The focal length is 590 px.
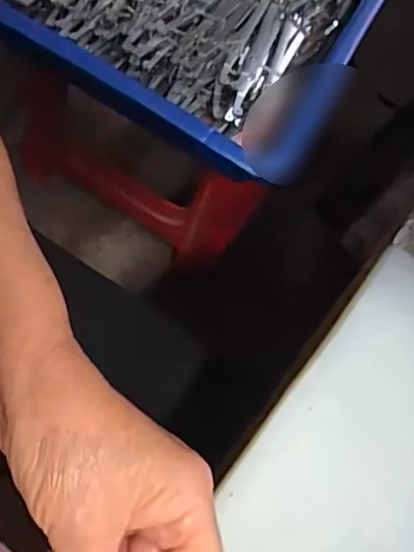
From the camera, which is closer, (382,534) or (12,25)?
(382,534)

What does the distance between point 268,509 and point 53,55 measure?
320 millimetres

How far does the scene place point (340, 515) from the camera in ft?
0.915

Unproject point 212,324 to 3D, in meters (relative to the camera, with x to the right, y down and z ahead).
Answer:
(0.002, 0.086, 1.109)

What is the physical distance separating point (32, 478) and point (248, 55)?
1.095 feet

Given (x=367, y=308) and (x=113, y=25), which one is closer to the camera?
(x=367, y=308)

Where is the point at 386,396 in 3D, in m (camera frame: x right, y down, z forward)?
(0.078, 0.053, 0.289)

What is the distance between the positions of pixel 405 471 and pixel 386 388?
3.6 centimetres

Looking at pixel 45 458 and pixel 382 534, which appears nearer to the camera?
pixel 45 458

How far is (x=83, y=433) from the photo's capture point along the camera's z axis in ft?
0.645

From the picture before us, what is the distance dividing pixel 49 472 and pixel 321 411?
0.136 m

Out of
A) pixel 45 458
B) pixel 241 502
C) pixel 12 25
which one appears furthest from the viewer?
pixel 12 25

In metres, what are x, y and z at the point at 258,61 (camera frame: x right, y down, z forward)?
(0.034, -0.154, 0.431)

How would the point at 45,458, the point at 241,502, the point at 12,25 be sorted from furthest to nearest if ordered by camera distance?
1. the point at 12,25
2. the point at 241,502
3. the point at 45,458

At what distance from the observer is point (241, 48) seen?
0.425 meters

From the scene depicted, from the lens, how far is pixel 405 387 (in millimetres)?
291

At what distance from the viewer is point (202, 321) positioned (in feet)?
3.629

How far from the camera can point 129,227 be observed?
0.964 metres

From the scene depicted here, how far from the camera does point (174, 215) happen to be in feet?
2.632

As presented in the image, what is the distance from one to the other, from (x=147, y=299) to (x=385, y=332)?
0.828 metres

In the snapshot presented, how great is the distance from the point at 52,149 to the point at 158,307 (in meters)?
0.348

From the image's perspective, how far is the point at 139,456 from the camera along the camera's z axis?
20.5 centimetres

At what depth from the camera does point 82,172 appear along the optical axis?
94.3cm
